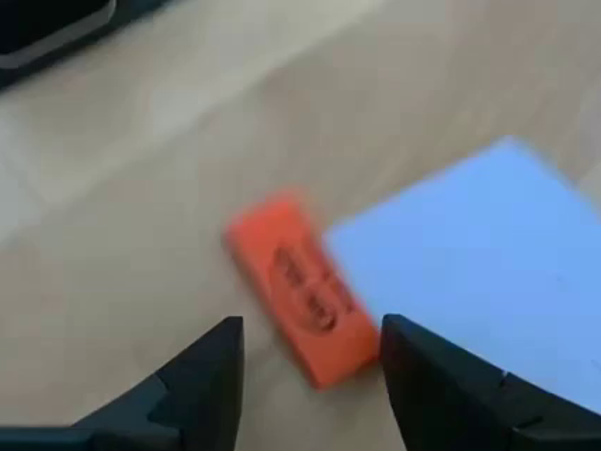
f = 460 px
Can you tell how far the red eraser is from the camera? A rough figure will do.
11 centimeters

